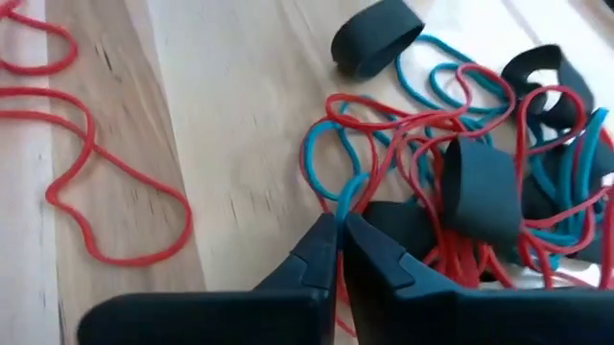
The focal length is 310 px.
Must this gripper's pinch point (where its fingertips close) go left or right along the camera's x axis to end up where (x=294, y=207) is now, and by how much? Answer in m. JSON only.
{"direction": "left", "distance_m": 0.018}

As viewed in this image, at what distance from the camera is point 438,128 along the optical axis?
0.146m

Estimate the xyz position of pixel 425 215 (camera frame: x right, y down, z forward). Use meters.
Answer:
(0.043, 0.016, 0.118)

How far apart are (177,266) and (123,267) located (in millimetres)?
18

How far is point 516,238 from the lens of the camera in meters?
0.110

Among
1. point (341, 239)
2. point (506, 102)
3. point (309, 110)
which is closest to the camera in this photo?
point (341, 239)

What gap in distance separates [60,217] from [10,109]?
0.050 m

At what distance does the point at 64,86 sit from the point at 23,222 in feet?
0.191

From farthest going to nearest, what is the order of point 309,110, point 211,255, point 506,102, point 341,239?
1. point 506,102
2. point 309,110
3. point 211,255
4. point 341,239

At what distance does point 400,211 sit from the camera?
11.7cm

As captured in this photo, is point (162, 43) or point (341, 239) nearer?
point (341, 239)

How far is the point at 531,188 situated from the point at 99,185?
0.567 feet

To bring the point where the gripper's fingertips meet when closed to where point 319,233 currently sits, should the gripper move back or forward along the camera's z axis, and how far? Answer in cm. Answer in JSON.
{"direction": "back", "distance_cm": 2.5}

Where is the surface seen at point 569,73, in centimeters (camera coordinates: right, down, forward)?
(12.3, -4.9, 14.8)

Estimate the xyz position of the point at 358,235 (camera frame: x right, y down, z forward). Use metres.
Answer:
(0.012, 0.017, 0.084)

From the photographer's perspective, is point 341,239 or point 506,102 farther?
point 506,102

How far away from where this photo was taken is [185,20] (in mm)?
155

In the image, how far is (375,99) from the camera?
0.509 feet

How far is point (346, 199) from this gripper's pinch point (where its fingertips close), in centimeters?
1.4

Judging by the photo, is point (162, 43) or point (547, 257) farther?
point (162, 43)

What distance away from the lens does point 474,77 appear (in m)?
0.174

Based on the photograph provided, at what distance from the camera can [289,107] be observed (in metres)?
0.144

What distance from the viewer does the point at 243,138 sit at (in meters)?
0.134

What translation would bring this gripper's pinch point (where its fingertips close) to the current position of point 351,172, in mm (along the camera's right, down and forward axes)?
(6, -19, 24)

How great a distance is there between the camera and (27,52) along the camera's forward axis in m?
0.132

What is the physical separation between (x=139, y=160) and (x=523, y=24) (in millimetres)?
244

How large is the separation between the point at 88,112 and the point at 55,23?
0.182 ft
